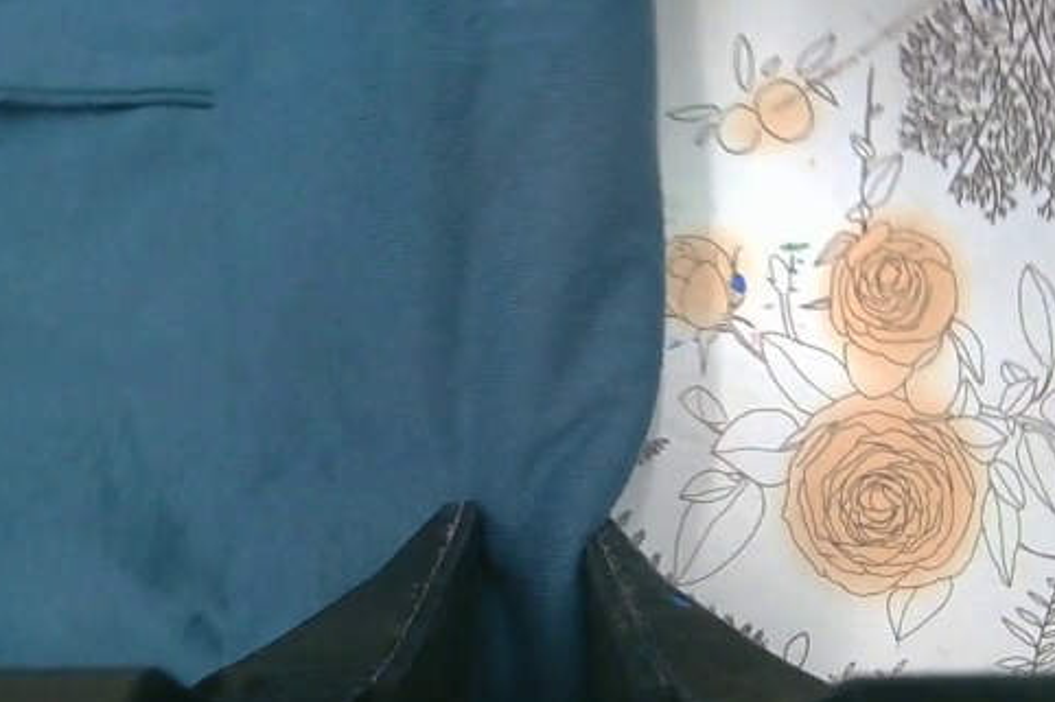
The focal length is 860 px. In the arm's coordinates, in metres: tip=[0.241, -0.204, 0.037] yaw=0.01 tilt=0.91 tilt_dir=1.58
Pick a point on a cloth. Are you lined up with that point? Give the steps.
Cloth: at (257, 226)
Spot straight below the gripper: (526, 529)
Gap right in the image ~ -0.050 m
Gap up in the image ~ 0.056 m
Image right, in the arm's axes = (cos(yaw), sin(yaw)) = (cos(0.01), sin(0.01)) = (1.000, 0.010)
Image up, in the arm's axes = (-sin(yaw), cos(yaw)) = (-0.010, 1.000)
Move = gap right * image right + gap up * image up = -0.050 * (1.000, 0.010) + 0.056 * (-0.010, 1.000) = (-0.051, 0.056) m
New position = tip + move = (0.241, -0.204) + (-0.051, 0.056) = (0.190, -0.148) m
Length of the move = sqrt((-0.051)**2 + 0.056**2) = 0.076 m
Lined up (within 0.02 m)? 0.076 >= 0.02, so no
